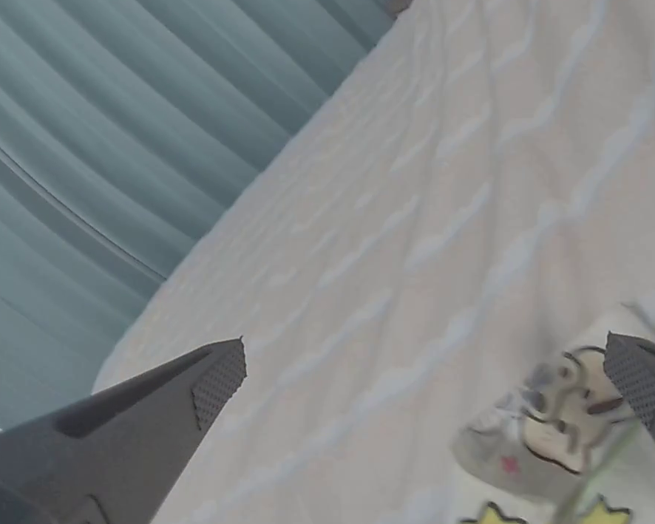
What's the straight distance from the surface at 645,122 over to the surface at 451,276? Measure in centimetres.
~14.9 cm

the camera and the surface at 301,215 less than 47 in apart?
yes

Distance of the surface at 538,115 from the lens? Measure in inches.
~8.7 in

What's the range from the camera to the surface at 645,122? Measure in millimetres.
~146 mm

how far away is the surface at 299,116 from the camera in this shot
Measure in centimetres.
~130.2 cm

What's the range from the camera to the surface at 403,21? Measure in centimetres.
~75.5 cm

